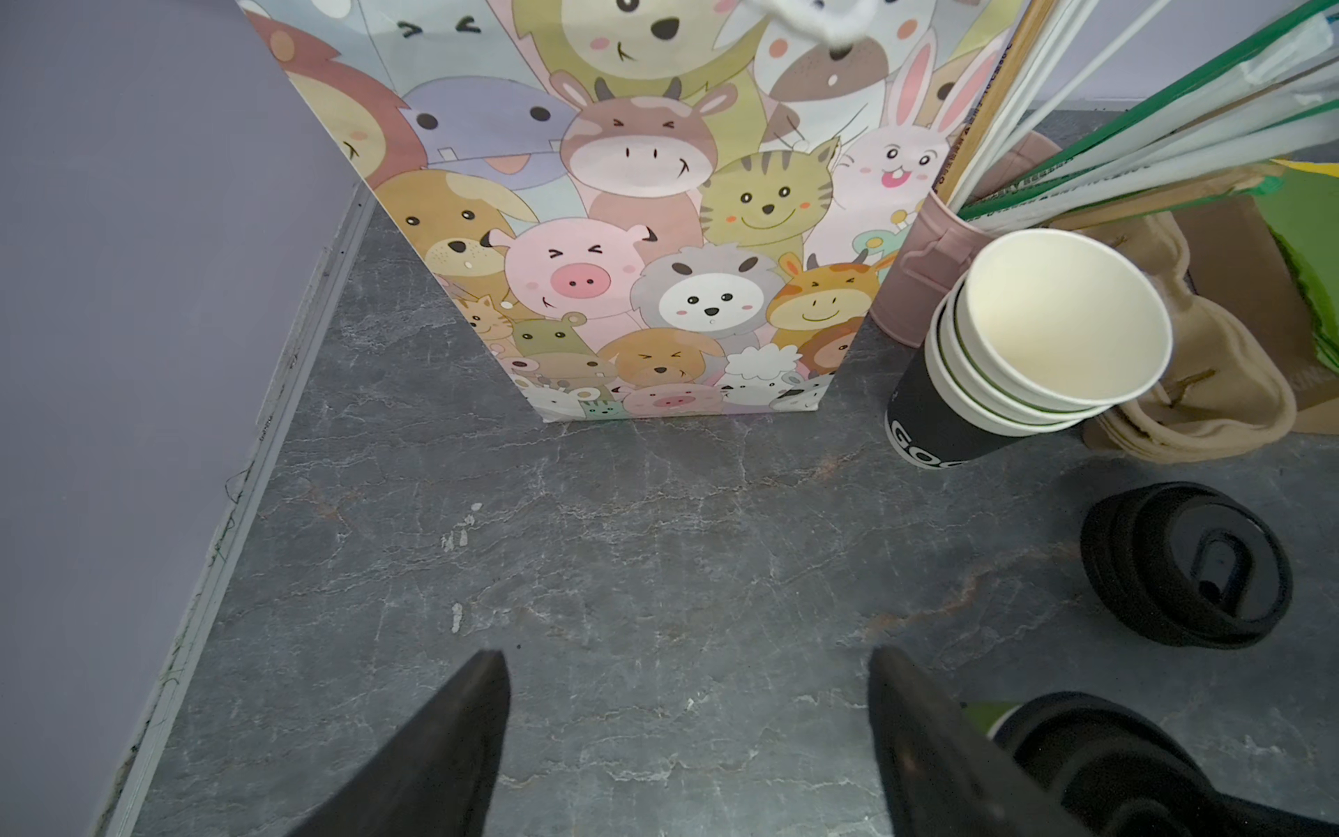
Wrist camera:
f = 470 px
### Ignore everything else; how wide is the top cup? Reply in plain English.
roughly 0.093 meters

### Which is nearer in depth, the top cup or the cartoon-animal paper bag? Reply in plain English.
The cartoon-animal paper bag sits closer.

